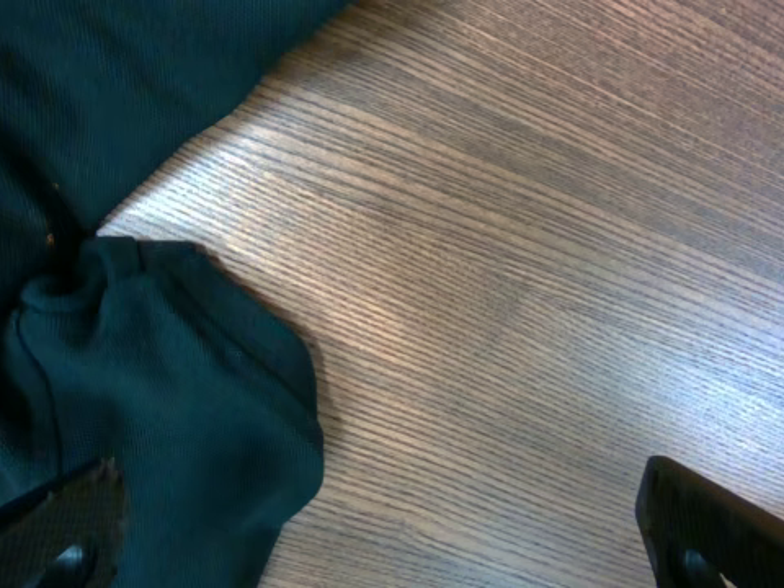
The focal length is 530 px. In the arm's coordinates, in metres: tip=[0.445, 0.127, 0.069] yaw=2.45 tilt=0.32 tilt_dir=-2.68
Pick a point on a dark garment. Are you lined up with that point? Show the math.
Dark garment: at (35, 98)
Going straight down, the gripper lands at: (353, 359)
Offset right in the image ≈ -0.083 m
Offset up in the image ≈ 0.077 m
Image right, in the arm's axes = (cos(yaw), sin(yaw)) = (cos(2.45), sin(2.45)) = (-0.770, 0.638)
Image up, in the arm's axes = (-sin(yaw), cos(yaw)) = (-0.638, -0.770)
Move = offset right · image right + offset up · image up = -0.083 · (-0.770, 0.638) + 0.077 · (-0.638, -0.770) = (0.015, -0.112) m
Goal = tip + move = (0.445, 0.127) + (0.015, -0.112) = (0.460, 0.015) m
Length of the move = √(0.015² + (-0.112)²) = 0.113 m
Lined up (within 0.02 m)? 0.113 ≥ 0.02, so no
